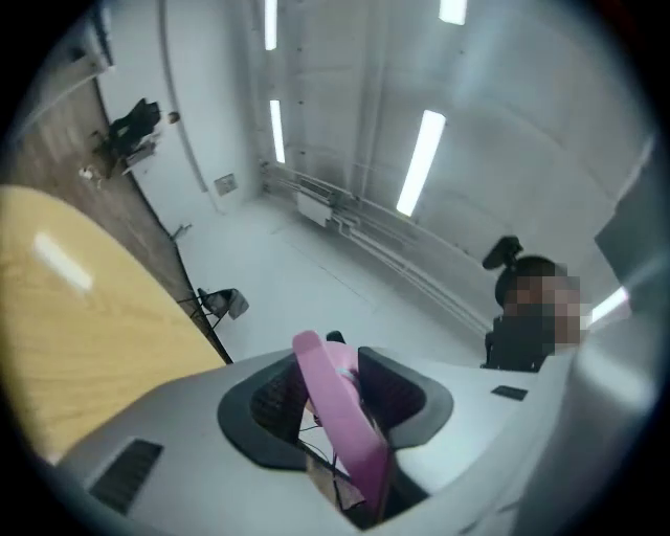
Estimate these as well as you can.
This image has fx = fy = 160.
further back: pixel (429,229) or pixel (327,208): Pixel (327,208)
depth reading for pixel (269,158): 3.92 m
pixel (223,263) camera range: 3.19 m
